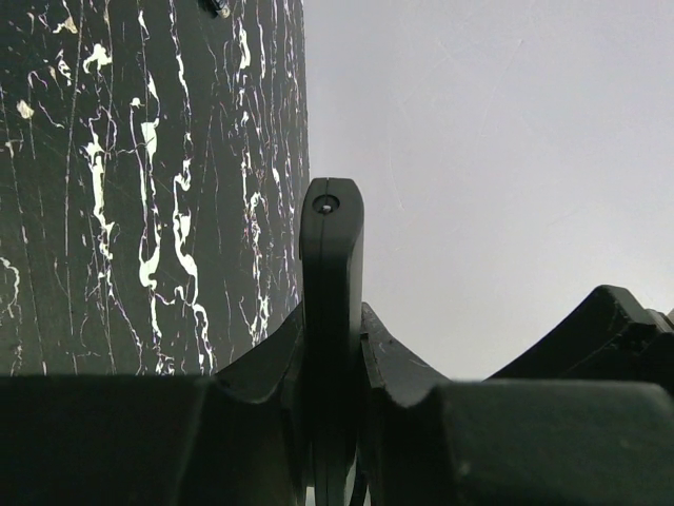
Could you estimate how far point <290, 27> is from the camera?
~53.3 cm
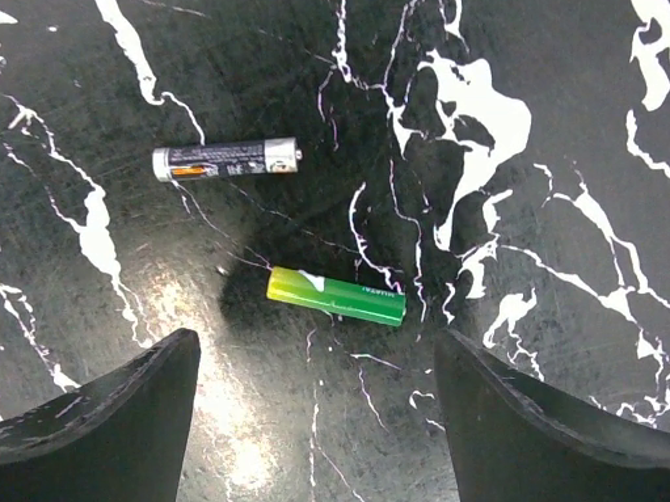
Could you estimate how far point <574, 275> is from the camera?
~16.7 cm
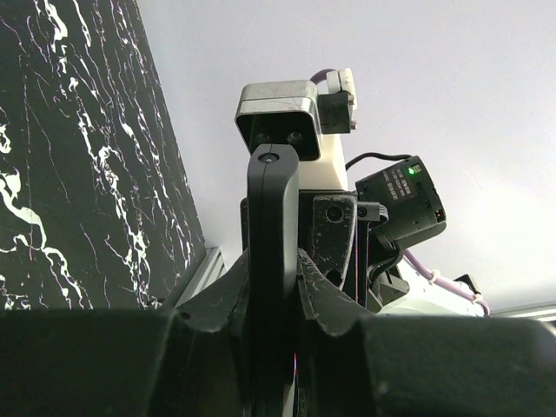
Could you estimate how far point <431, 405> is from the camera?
~2.9 cm
